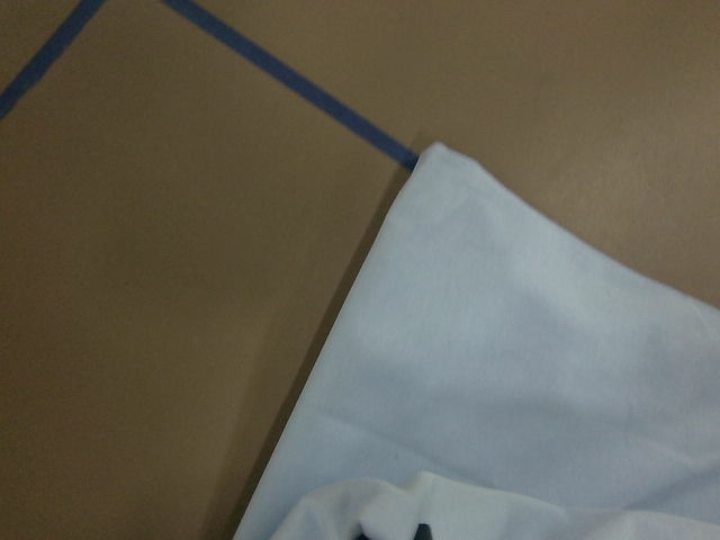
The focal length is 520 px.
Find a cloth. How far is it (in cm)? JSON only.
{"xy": [496, 357], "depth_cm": 27.2}
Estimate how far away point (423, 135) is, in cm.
28.9
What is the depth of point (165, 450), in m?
0.248
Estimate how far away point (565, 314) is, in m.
0.281
